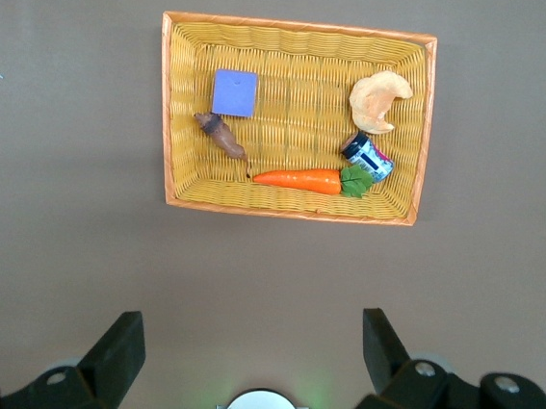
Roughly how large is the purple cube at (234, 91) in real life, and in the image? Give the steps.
Real size: about 6.3 cm
Opposite edges: (231, 115), (237, 71)
Size in the image = sqrt((237 - 231)^2 + (115 - 71)^2) = 44 px
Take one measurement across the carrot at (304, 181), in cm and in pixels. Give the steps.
Real size: about 13.8 cm
Opposite edges: (255, 181), (340, 181)
Size in the image = 340 - 255 = 85 px
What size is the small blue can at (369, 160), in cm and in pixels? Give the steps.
Real size: about 8.2 cm
Opposite edges: (348, 139), (385, 176)
Size in the image = sqrt((385 - 348)^2 + (176 - 139)^2) = 52 px
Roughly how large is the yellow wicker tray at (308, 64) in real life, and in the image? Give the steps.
Real size: about 39.3 cm
Opposite edges: (163, 108), (430, 131)
Size in the image = sqrt((430 - 163)^2 + (131 - 108)^2) = 268 px
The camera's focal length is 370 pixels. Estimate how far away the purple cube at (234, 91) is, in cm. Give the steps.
Depth = focal length * real size / size in the image = 370 * 6.3 / 44 = 53.0 cm
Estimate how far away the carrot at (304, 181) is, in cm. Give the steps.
Depth = focal length * real size / size in the image = 370 * 13.8 / 85 = 60.1 cm
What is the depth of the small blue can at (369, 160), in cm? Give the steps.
Depth = focal length * real size / size in the image = 370 * 8.2 / 52 = 58.3 cm
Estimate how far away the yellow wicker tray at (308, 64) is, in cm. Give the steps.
Depth = focal length * real size / size in the image = 370 * 39.3 / 268 = 54.3 cm
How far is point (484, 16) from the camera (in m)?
0.579
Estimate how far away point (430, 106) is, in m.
0.544
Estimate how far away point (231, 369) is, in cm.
70.1
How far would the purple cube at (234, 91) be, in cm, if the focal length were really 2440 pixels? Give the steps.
Depth = focal length * real size / size in the image = 2440 * 6.3 / 44 = 349.4 cm
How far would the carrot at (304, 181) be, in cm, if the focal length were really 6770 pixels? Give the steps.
Depth = focal length * real size / size in the image = 6770 * 13.8 / 85 = 1099.1 cm
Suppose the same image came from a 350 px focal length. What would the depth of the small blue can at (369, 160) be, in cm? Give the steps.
Depth = focal length * real size / size in the image = 350 * 8.2 / 52 = 55.2 cm
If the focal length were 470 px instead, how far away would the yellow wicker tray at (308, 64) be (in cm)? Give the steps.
Depth = focal length * real size / size in the image = 470 * 39.3 / 268 = 68.9 cm
